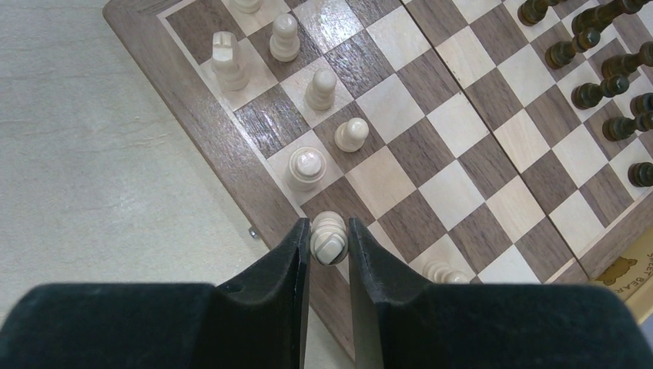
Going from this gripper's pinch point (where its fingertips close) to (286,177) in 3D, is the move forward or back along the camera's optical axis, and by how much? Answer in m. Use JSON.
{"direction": "forward", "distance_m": 0.028}

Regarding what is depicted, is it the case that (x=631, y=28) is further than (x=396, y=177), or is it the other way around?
(x=631, y=28)

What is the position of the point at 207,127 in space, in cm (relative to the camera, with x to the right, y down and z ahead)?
(-6.6, -3.3, 17.5)

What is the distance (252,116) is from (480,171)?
0.440 ft

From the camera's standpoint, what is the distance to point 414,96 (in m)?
0.193

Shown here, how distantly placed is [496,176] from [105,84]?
0.769ft

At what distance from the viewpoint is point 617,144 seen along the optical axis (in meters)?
0.214

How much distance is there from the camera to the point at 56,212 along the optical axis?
0.600 feet

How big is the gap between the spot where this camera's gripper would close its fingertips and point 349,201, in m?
0.037

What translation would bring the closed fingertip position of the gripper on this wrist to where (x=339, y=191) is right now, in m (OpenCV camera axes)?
(0.005, -0.015, 0.033)

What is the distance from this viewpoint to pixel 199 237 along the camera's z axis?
0.194 m

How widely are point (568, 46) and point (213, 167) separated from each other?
0.218 meters

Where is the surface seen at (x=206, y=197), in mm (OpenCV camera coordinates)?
(-74, 5, 196)

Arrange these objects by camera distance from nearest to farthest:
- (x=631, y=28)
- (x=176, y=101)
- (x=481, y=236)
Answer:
(x=176, y=101)
(x=481, y=236)
(x=631, y=28)

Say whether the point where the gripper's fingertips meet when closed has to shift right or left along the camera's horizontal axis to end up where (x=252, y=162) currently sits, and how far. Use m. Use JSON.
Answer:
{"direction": "left", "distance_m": 0.041}

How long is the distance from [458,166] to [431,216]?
34mm

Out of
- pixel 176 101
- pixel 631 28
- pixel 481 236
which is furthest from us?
pixel 631 28

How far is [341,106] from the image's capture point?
7.32 inches

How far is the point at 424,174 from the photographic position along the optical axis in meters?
0.191

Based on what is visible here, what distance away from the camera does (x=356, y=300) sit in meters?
0.094

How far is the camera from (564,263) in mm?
201

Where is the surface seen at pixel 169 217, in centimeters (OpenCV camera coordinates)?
(-9.4, 1.6, 19.2)

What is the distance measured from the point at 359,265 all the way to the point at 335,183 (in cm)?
9.4

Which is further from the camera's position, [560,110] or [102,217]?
[560,110]

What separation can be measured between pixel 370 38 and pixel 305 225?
12.2 centimetres

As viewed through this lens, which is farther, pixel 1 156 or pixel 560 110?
pixel 560 110

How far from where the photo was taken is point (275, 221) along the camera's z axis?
177mm
